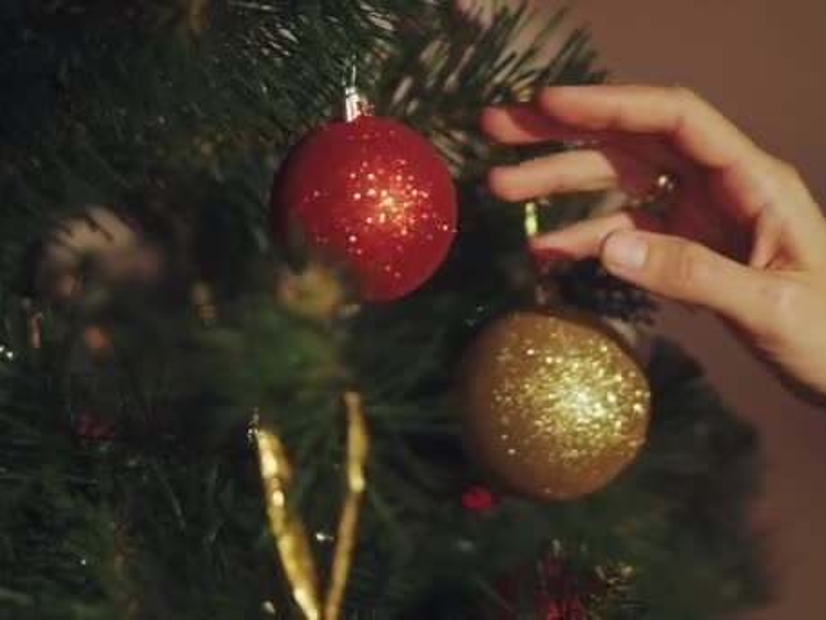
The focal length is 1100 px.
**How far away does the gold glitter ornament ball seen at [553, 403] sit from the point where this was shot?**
About 33.8 centimetres from the camera.

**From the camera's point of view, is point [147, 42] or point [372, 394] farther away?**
It's point [147, 42].

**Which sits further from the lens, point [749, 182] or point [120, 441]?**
I'd go with point [749, 182].

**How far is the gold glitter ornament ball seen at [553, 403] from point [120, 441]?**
Looks like 13.1 centimetres.

